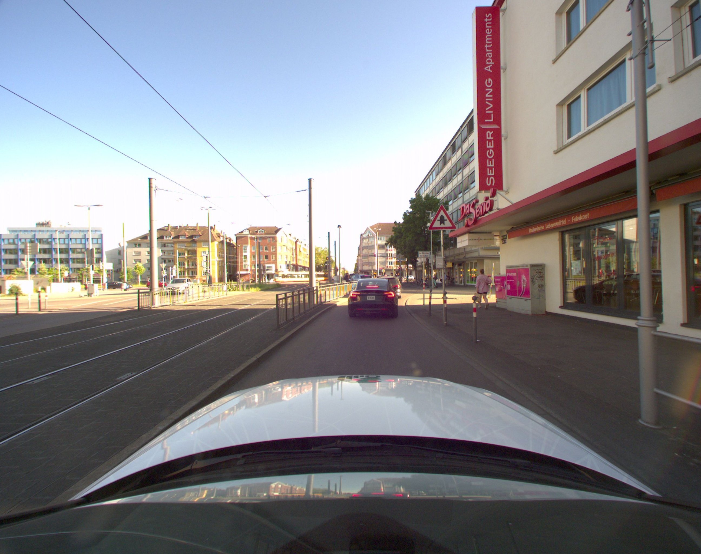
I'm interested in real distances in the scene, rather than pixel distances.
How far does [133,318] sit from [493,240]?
15.1m

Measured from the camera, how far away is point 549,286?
8684 millimetres

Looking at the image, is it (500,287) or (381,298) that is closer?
(381,298)

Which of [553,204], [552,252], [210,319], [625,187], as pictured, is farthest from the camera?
[210,319]

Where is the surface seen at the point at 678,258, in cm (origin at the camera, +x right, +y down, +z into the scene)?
(648, -33, 526)

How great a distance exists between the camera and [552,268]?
854 cm

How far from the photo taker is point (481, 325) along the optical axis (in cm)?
737

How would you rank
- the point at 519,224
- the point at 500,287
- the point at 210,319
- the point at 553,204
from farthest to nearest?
the point at 500,287 → the point at 519,224 → the point at 210,319 → the point at 553,204

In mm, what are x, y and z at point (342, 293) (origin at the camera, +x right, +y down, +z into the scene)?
(-836, 1115, 16557)

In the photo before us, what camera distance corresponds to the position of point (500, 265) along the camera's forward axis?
37.7 ft

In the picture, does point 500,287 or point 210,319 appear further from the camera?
point 500,287

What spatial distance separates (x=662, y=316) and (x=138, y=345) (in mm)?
11236

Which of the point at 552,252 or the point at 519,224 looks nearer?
the point at 552,252

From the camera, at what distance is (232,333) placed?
22.3ft

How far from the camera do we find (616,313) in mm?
6525

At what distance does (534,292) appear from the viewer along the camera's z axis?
8886mm

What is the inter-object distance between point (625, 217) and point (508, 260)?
188 inches

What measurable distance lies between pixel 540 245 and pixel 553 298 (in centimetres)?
186

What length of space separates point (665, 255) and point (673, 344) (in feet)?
5.93

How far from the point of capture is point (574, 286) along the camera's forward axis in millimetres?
9040

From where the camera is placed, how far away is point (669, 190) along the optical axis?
4998 mm

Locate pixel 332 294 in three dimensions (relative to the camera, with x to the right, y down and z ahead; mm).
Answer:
(-1268, 1029, 14699)

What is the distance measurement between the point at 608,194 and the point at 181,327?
471 inches
